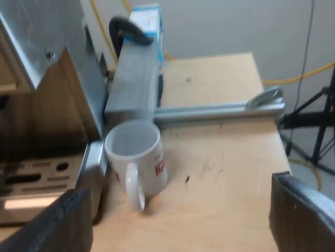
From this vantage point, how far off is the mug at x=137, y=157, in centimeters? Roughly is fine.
About 43 cm
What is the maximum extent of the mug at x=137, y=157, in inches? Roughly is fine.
About 5 in
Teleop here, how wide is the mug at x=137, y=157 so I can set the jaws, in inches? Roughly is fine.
About 3 in
